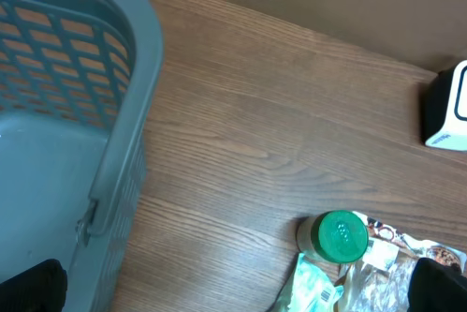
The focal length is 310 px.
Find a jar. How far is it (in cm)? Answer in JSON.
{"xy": [331, 232], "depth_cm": 37.3}
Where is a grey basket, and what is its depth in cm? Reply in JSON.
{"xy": [44, 66], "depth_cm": 29.9}
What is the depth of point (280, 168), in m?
0.479
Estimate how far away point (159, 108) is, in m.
0.482
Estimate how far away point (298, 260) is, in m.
0.428
